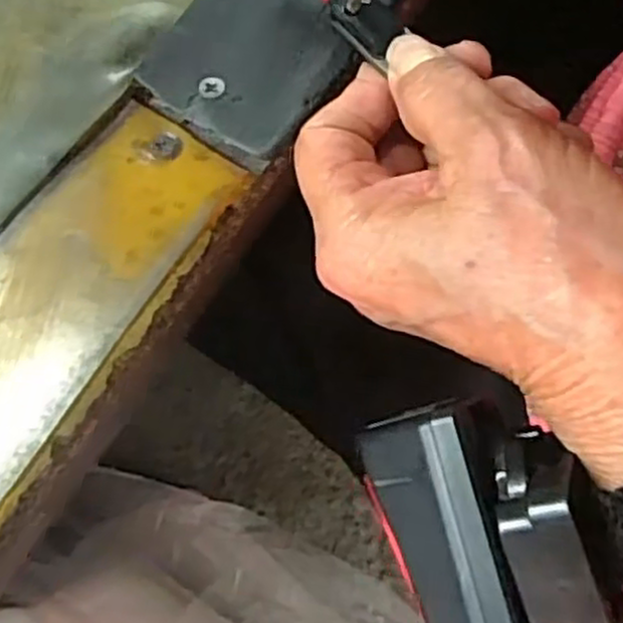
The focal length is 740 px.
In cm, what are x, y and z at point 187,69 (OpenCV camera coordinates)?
(-3.6, -7.1, 20.6)

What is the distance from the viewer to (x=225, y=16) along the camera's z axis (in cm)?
20.7

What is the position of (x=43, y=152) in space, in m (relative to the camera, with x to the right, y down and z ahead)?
(-0.076, -0.047, 0.208)

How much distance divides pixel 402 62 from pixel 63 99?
0.323 feet

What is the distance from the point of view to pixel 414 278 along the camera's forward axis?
0.545 ft

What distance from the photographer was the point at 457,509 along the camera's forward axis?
165 millimetres

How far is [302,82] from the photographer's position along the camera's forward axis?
20.4cm

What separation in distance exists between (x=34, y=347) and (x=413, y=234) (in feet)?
0.343

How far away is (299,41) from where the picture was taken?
0.674 feet

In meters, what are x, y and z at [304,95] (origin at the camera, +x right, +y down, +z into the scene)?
(-0.002, -0.063, 0.204)

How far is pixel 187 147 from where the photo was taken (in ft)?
0.693

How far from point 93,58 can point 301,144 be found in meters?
0.070

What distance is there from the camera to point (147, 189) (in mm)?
210

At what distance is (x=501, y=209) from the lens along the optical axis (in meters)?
0.152

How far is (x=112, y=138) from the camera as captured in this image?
21.2 cm

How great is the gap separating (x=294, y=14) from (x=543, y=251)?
0.107 m
